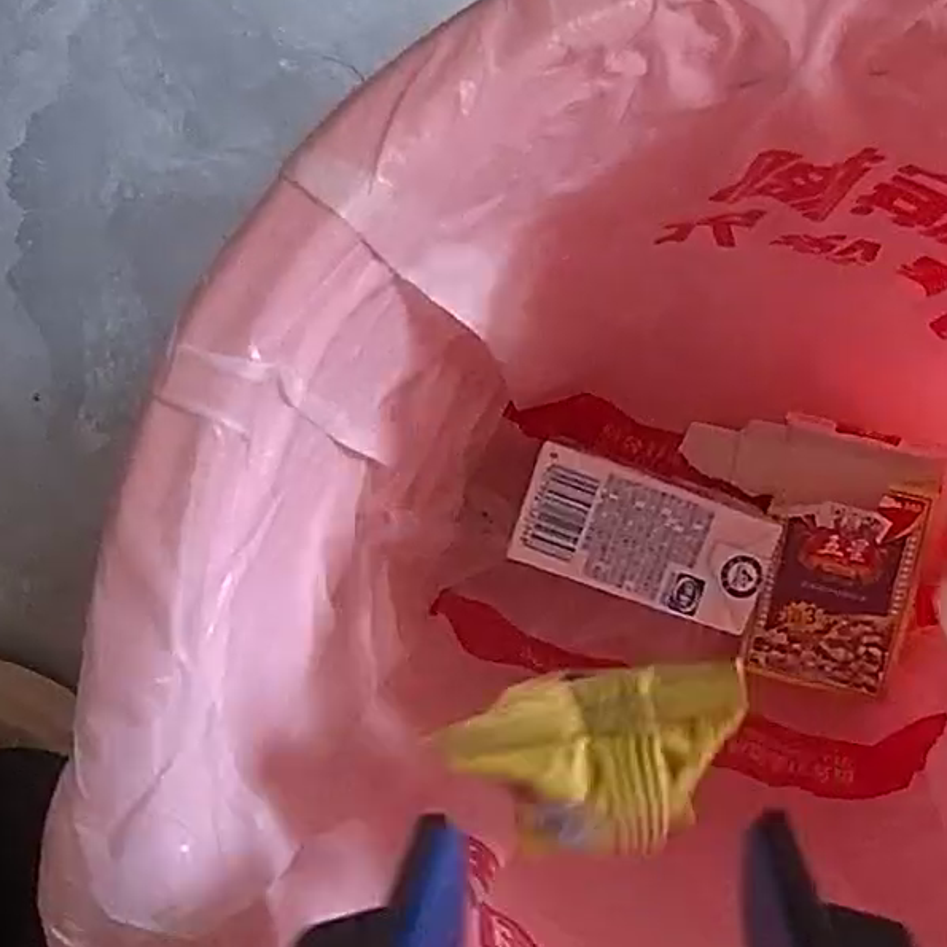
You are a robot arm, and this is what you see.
I'm curious how wide the cartons at <707, 570> is.
0.042 m
Is it the cartons at <707, 570> or the bin at <226, 475> that's closer to the camera?
the bin
What is the length of the cartons at <707, 570> at its widest or tallest, whichever is longer?
0.087 m
Not the pixel distance, the real one: how far is the bin at <226, 475> from the cartons at <707, 570>?
0.219 m
